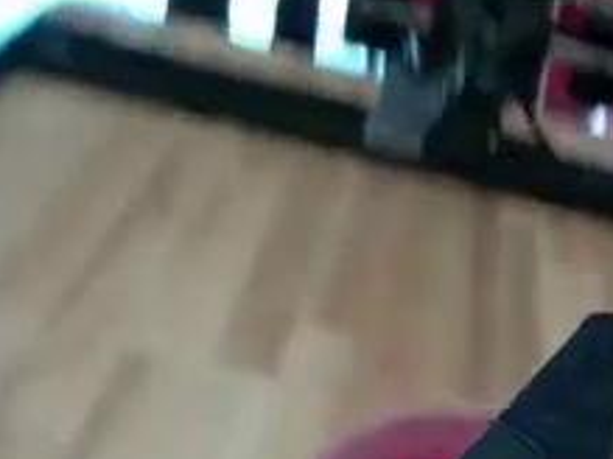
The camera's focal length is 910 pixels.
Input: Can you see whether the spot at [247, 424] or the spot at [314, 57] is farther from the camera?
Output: spot at [314, 57]
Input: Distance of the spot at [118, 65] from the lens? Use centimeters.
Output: 82.9
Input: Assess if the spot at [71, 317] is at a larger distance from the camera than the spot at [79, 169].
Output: No
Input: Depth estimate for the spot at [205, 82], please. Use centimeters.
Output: 82.8
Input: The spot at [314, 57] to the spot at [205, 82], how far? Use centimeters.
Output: 13.8
